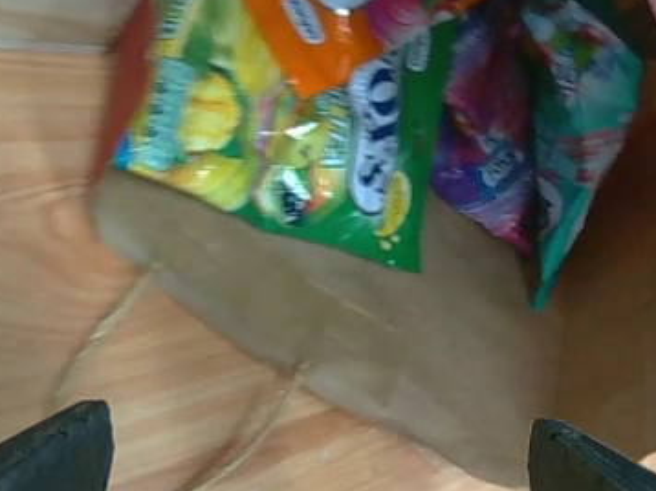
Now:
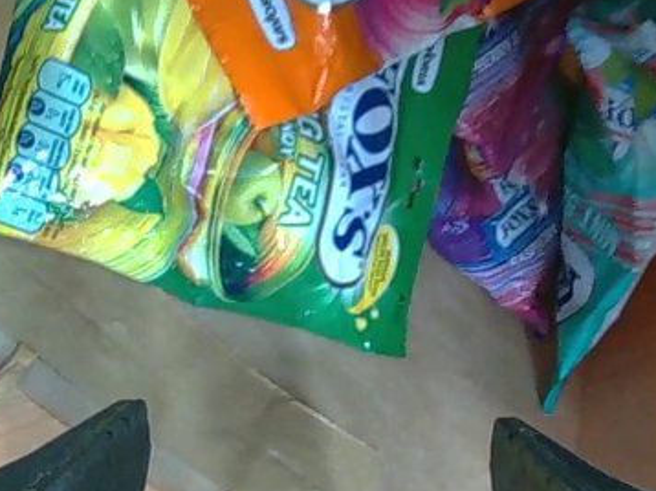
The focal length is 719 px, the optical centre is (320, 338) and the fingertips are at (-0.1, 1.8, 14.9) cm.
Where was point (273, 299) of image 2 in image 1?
[321, 225]
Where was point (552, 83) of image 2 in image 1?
[516, 59]
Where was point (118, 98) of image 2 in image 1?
[209, 80]
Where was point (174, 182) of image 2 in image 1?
[248, 139]
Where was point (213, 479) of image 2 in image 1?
[290, 350]
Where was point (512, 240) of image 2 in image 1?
[497, 182]
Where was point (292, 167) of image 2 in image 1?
[327, 125]
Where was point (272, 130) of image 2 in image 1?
[311, 100]
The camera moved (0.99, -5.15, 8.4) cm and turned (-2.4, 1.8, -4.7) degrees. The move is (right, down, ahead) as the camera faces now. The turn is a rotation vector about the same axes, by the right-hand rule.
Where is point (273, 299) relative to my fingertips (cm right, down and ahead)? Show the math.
Match in image 1: (321, 225)
Lens distortion: small
Without the rotation = (321, 225) rotated by (2.4, -1.8, 4.7) degrees = (309, 193)
Disparity in y = 193 - 299 = -106 px
Pixels from centre = 193 - 338 = -145 px
Depth = (focal length × move down - pixels from centre × move ahead) / disparity = (719 × (-5.15) - (-145) × 8.4) / (-106) = (-3702.85 - (-1218)) / (-106) = -2484.85 / (-106) = 23.4 cm
Right of the camera = (x - centre x) × depth / focal length = (273 - 320) × 23.4 / 719 = -1.5 cm
Down from the camera = (y - centre y) × depth / focal length = (299 - 338) × 23.4 / 719 = -1.3 cm
Offset = (right, down, depth) - fingertips = (-1.5, -1.3, 23.4) - (-0.1, 1.8, 14.9) = (-1.4, -3.1, 8.5) cm
Is that point where the fingertips would close? no
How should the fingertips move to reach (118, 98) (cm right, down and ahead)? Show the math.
Match in image 1: (209, 80)
Lens distortion: small
Without the rotation = (209, 80) rotated by (2.4, -1.8, 4.7) degrees = (207, 35)
Disparity in x = 207 - 118 = 89 px
Pixels from centre = 207 - 320 = -113 px
Depth = (focal length × move right - pixels from centre × move ahead) / disparity = (719 × 0.99 - (-113) × 8.4) / 89 = (711.81 - (-949.2)) / 89 = 1661.01 / 89 = 18.7 cm
Right of the camera = (x - centre x) × depth / focal length = (118 - 320) × 18.7 / 719 = -5.3 cm
Down from the camera = (y - centre y) × depth / focal length = (98 - 338) × 18.7 / 719 = -6.2 cm
Offset = (right, down, depth) - fingertips = (-5.3, -6.2, 18.7) - (-0.1, 1.8, 14.9) = (-5.2, -8.0, 3.8) cm
Is that point where the fingertips would close? no
